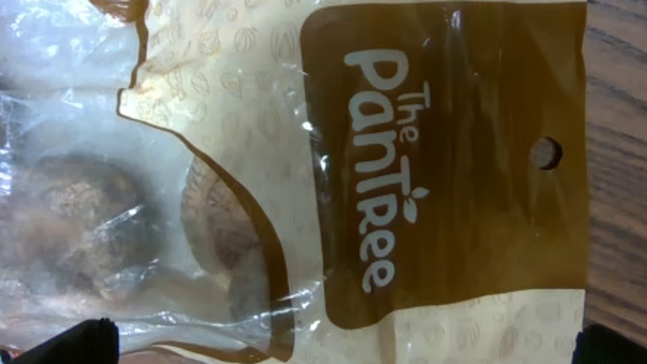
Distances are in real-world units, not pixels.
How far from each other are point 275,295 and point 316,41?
5.5 centimetres

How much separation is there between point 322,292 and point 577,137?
7.0cm

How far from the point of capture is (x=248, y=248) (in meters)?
0.109

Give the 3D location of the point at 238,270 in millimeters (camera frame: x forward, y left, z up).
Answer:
(111, 19, -20)

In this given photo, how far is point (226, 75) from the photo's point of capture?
10.1 cm

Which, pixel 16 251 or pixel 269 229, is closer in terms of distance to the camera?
pixel 269 229

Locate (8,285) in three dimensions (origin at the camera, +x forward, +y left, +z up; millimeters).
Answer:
(131, 84, -28)

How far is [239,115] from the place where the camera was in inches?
4.00

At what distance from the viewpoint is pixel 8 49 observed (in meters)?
0.125

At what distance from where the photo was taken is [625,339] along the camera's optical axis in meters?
0.079

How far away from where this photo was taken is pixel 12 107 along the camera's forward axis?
0.413 ft

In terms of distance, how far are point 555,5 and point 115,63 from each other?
10.5 cm

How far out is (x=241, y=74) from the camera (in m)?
0.100

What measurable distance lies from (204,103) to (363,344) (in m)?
0.065

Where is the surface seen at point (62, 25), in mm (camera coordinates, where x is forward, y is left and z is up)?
(121, 65, 39)

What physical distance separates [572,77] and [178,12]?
92 millimetres

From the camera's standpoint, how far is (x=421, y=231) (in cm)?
10.4

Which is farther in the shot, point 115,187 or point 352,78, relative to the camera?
point 115,187

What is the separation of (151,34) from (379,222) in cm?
6.9

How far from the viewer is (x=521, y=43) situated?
10.2cm
